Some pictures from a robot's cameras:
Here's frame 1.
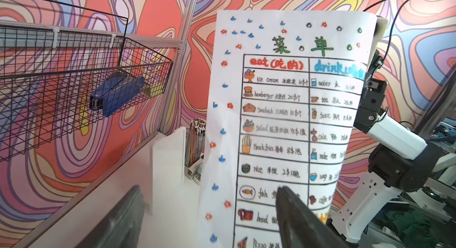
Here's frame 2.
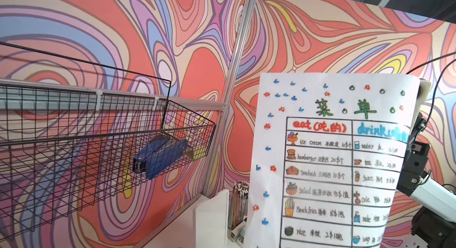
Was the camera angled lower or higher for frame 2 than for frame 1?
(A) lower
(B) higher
B

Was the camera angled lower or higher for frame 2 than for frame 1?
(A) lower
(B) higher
B

